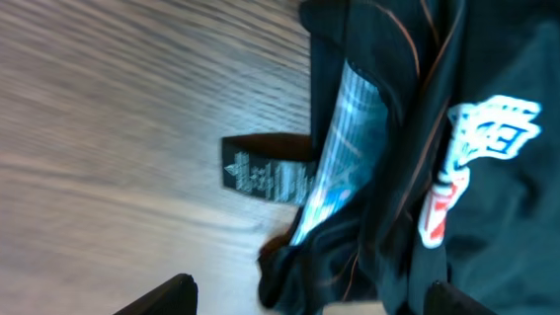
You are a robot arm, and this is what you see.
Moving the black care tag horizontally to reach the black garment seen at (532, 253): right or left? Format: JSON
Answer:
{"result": "right"}
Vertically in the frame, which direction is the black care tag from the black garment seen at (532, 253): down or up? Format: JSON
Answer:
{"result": "up"}
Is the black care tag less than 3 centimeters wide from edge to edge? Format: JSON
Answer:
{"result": false}
